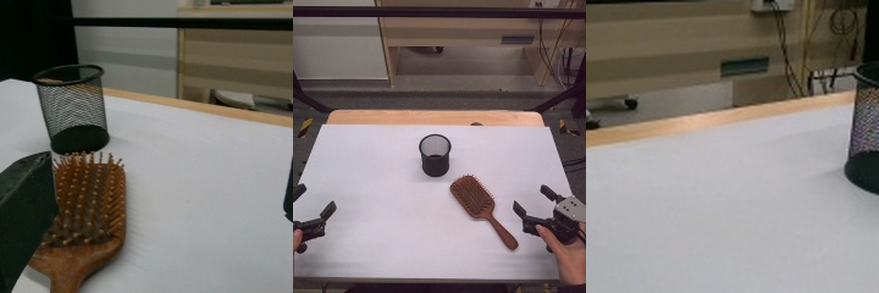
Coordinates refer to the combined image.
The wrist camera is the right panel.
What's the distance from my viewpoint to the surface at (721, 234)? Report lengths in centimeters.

32.4 centimeters

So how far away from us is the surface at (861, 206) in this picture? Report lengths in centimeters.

36.6 centimeters

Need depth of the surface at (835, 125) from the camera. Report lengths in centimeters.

53.3 centimeters

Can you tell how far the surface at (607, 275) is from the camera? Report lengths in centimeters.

27.9 centimeters

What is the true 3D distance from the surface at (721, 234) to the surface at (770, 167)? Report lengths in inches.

4.7 inches

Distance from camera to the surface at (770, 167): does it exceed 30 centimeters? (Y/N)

Y

